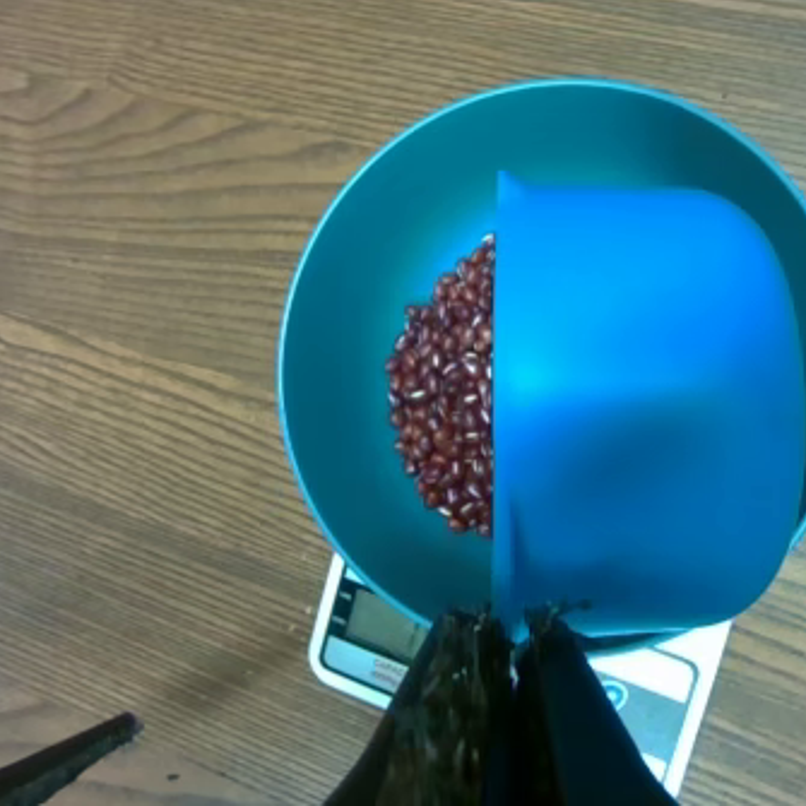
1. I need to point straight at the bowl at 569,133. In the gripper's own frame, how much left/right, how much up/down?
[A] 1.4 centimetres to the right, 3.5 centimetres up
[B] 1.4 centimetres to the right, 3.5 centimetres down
[A]
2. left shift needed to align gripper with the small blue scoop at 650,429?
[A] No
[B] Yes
[A]
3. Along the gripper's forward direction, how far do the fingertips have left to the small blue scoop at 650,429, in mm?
16 millimetres
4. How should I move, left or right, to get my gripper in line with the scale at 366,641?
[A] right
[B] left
[B]
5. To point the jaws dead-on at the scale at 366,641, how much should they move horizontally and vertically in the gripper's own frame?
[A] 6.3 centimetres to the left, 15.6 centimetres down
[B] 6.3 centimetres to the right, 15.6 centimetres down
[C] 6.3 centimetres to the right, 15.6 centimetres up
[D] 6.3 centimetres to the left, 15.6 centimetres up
[A]
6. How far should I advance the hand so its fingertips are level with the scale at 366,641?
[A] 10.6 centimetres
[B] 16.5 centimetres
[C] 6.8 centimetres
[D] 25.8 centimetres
[B]
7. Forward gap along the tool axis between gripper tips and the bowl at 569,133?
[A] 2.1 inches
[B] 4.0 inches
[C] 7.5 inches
[C]
